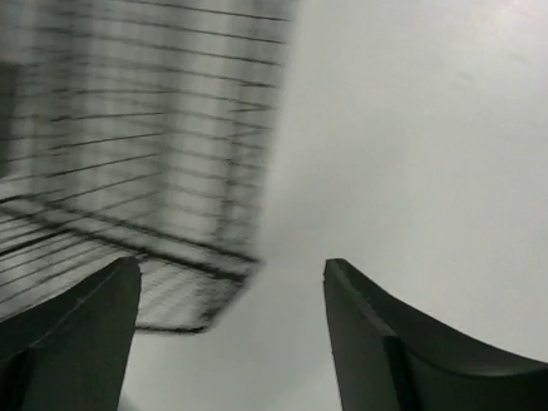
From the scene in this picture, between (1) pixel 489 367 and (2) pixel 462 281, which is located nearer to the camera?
(1) pixel 489 367

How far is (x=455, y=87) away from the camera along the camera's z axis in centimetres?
30.3

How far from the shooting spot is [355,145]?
1.072 ft

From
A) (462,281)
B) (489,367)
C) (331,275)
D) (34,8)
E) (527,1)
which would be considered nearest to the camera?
(489,367)

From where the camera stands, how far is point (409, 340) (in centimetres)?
8.4

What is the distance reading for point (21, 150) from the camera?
0.395 meters

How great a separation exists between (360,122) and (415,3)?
0.077 m

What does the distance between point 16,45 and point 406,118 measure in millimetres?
302

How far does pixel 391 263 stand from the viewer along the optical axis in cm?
33.6

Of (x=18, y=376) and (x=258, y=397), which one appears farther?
(x=258, y=397)

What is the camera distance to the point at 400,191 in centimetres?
32.5

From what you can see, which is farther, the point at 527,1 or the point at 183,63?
the point at 183,63

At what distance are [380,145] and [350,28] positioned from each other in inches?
3.01

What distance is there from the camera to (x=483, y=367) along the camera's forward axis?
67 millimetres

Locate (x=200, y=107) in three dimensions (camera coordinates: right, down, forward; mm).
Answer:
(-53, -70, 348)

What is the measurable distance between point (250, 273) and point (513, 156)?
0.632ft

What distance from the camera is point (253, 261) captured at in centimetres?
36.3

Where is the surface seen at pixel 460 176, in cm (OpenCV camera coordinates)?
(11.7, -1.8, 31.3)

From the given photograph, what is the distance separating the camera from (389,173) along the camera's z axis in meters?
0.324

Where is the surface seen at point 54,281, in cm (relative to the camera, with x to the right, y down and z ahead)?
(-19.3, 6.7, 41.9)

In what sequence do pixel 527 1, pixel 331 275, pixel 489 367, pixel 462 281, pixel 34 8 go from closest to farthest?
pixel 489 367 → pixel 331 275 → pixel 527 1 → pixel 462 281 → pixel 34 8

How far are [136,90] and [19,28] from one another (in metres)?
0.113

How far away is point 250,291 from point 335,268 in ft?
0.787
